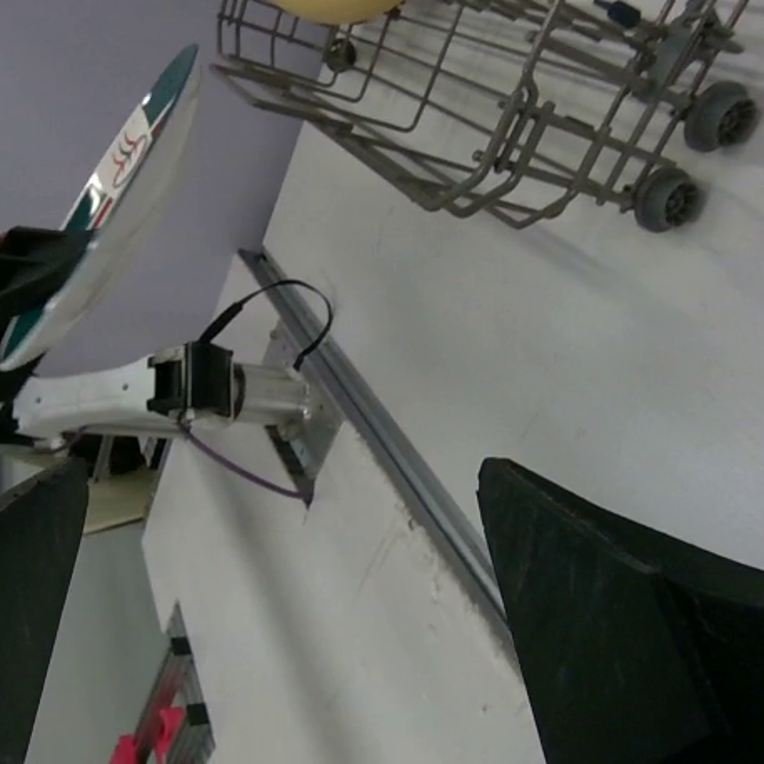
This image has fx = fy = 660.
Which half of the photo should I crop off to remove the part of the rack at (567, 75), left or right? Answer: Right.
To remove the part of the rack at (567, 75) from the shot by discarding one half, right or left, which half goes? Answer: Right.
